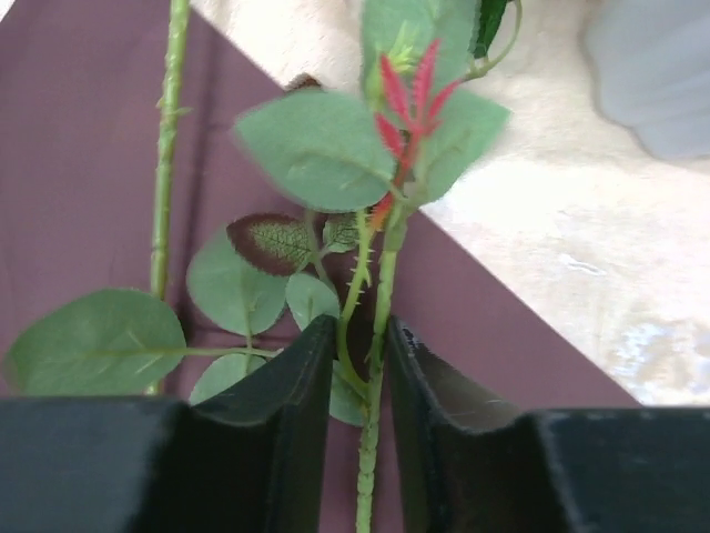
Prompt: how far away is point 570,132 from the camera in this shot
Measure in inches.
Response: about 5.9in

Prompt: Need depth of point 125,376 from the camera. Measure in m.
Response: about 0.138m

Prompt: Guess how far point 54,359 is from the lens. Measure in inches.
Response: about 5.1in

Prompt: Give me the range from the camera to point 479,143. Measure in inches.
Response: about 5.1in

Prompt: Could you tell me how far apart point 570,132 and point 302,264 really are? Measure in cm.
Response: about 10.3cm

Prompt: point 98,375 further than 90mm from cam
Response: yep

